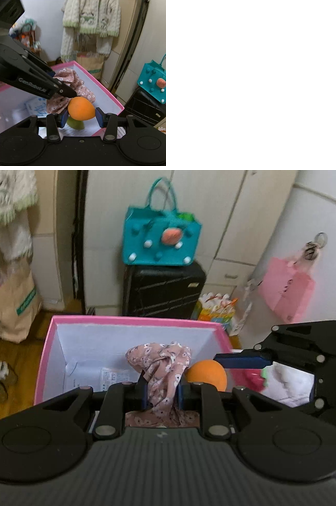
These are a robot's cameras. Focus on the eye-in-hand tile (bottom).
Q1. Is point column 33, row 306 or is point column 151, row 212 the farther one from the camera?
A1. point column 33, row 306

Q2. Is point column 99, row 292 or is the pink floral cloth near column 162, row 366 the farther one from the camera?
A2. point column 99, row 292

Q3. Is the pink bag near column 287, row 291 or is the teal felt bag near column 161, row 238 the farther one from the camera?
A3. pink bag

